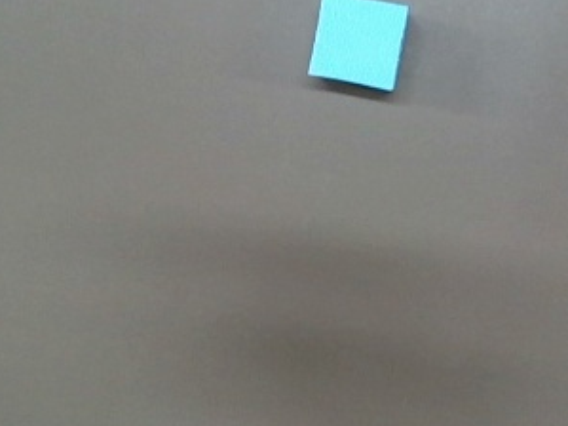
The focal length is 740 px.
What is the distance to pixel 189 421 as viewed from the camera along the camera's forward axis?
2.112ft

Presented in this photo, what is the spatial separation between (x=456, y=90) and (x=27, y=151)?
13.81 inches

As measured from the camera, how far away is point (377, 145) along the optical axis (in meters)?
0.577

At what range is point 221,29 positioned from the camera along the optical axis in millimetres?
582

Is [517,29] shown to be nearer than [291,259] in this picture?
Yes

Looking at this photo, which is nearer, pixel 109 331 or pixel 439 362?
pixel 439 362

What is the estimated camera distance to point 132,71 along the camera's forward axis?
0.599m

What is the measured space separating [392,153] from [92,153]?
0.797 ft

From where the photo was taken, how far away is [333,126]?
580 mm

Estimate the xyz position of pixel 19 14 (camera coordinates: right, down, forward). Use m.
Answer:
(-0.208, -0.158, 0.604)

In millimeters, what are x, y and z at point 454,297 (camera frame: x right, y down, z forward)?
(139, 69, 590)

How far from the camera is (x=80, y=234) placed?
632 millimetres

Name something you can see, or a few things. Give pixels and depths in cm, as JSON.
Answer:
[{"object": "blue block", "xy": [359, 44], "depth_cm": 52.6}]

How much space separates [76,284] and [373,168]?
0.871 ft

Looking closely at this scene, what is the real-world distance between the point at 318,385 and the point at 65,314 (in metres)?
0.219

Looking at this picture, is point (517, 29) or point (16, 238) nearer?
point (517, 29)

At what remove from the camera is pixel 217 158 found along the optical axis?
0.601 metres

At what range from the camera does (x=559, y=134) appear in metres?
0.553
